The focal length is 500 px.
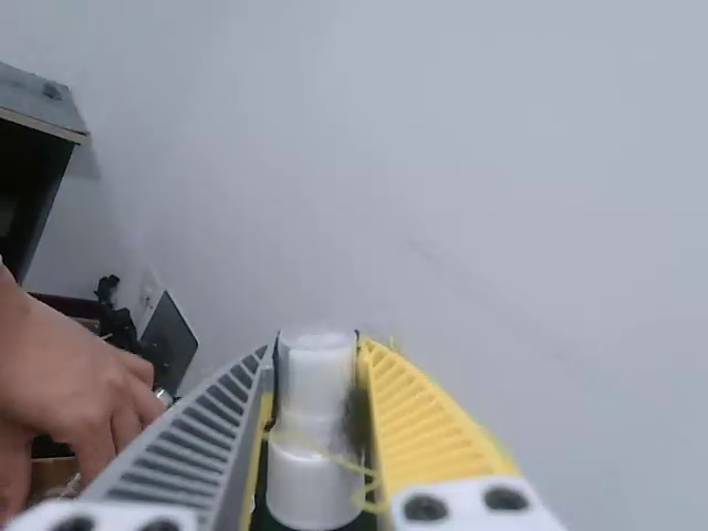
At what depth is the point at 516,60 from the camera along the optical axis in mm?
384
